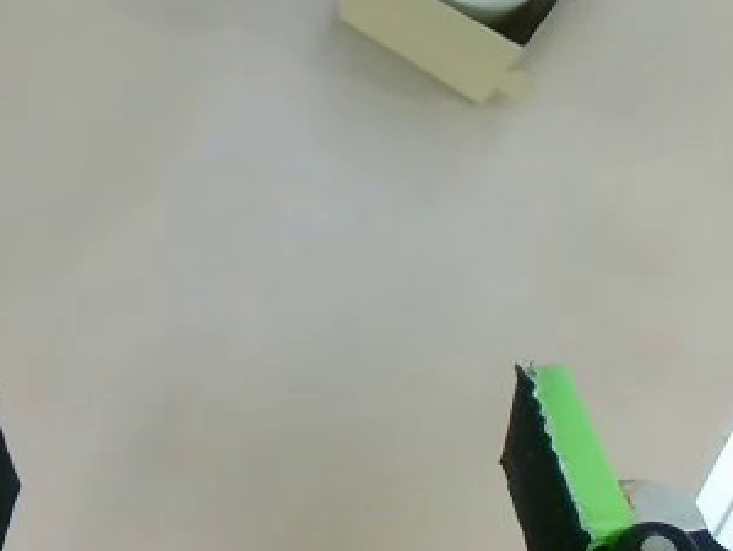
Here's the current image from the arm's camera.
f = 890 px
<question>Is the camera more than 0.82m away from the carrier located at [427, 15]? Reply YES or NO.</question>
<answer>NO</answer>
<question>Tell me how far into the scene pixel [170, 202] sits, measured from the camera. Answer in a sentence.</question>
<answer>The depth of pixel [170, 202] is 0.410m.</answer>
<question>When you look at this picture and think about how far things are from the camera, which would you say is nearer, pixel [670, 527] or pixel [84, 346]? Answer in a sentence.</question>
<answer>Between pixel [84, 346] and pixel [670, 527], the nearer to the camera turns out to be pixel [670, 527].</answer>
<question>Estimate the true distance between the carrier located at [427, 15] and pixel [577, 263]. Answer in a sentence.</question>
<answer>distance from the carrier located at [427, 15] to pixel [577, 263] is roughly 0.147m</answer>
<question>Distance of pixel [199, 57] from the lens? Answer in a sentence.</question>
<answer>The scene depth at pixel [199, 57] is 0.413m.</answer>
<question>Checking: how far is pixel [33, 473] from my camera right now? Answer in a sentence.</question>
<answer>The range from the camera to pixel [33, 473] is 0.401m.</answer>
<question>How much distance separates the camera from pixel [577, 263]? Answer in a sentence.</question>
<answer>The z-distance from the camera to pixel [577, 263] is 0.426m.</answer>
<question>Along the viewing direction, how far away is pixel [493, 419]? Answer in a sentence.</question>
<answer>In camera coordinates, pixel [493, 419] has a depth of 0.421m.</answer>
